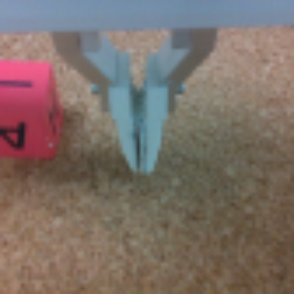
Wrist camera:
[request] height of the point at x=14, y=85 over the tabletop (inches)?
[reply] 1.3 inches.
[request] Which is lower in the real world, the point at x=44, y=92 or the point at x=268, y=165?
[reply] The point at x=268, y=165.
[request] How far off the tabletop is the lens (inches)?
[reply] 6.3 inches.
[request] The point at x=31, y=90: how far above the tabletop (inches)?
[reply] 1.4 inches.
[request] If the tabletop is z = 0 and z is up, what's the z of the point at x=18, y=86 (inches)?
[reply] 1.3 inches.
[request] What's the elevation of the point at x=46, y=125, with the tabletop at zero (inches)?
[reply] 0.9 inches.
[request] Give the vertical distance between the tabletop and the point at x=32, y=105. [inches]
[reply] 1.4 inches.
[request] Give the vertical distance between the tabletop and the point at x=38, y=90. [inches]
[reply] 1.4 inches.
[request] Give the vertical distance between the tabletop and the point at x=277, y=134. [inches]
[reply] 0.0 inches.
